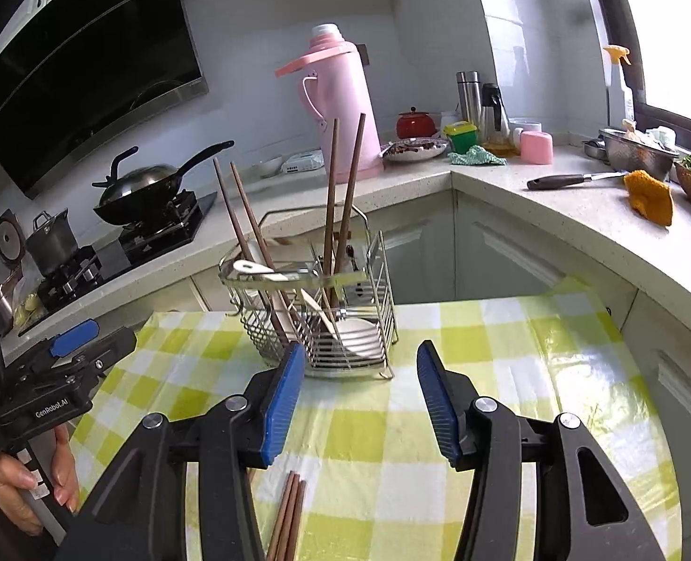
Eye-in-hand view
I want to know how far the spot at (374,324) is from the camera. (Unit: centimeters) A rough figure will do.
32 cm.
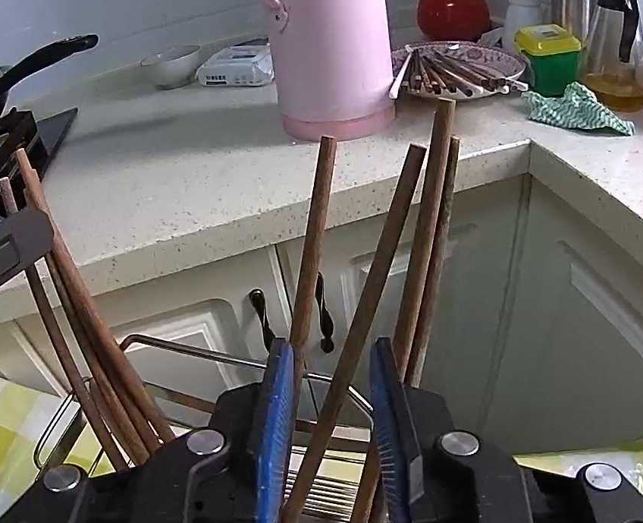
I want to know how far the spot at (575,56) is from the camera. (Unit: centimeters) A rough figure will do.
48 cm.
